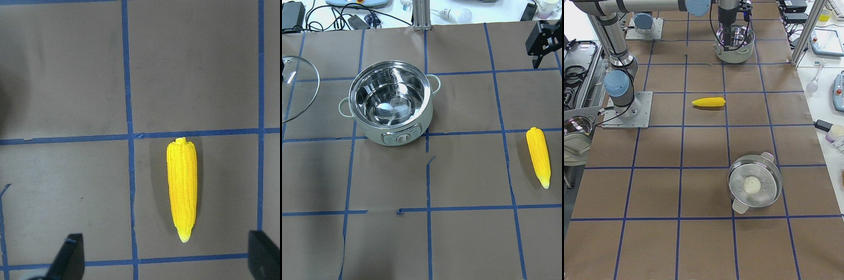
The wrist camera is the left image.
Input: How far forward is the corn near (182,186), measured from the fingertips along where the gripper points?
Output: 0.291 m
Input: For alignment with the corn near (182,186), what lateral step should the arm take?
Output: 0.049 m to the right
